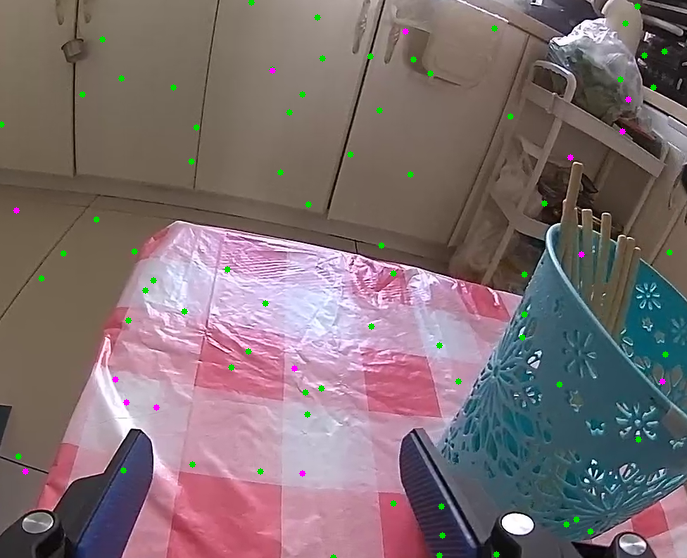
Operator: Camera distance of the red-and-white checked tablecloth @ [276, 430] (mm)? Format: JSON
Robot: {"result_mm": 235}
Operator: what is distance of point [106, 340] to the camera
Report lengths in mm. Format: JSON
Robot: {"result_mm": 242}
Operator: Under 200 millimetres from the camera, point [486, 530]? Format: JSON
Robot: {"result": true}
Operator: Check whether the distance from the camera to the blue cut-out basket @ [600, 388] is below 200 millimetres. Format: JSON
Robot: {"result": true}
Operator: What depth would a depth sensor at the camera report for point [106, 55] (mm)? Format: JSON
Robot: {"result_mm": 867}
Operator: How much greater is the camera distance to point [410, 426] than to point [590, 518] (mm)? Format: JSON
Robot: {"result_mm": 132}
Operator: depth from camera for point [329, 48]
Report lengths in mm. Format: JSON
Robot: {"result_mm": 927}
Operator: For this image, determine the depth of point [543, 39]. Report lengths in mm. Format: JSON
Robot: {"result_mm": 901}
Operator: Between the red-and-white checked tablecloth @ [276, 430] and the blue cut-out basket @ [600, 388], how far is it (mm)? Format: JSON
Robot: {"result_mm": 177}
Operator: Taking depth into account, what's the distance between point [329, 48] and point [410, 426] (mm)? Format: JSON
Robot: {"result_mm": 923}
